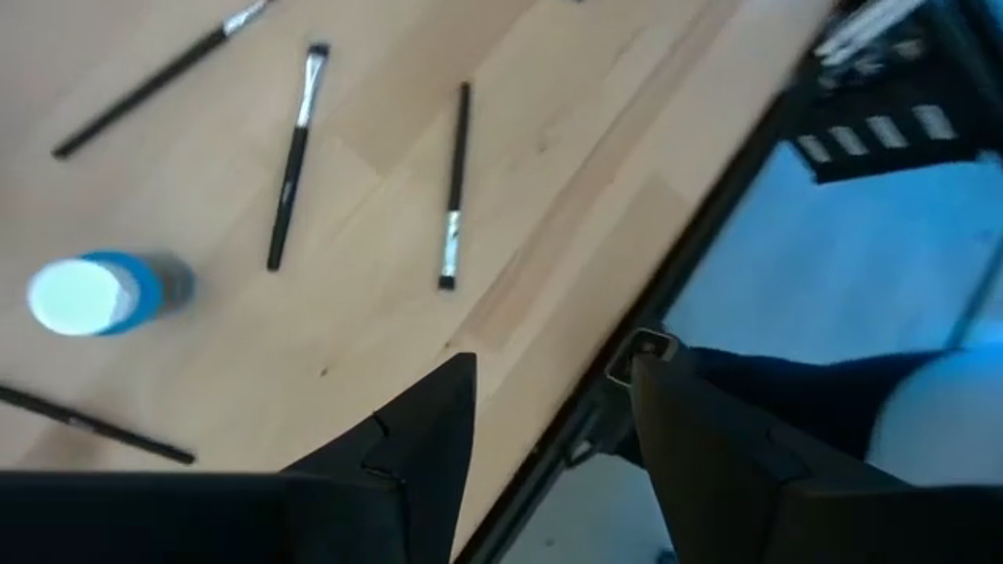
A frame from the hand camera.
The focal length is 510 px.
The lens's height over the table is 32 centimetres.
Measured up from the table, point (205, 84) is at 0 centimetres.
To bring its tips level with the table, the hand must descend 22 centimetres.
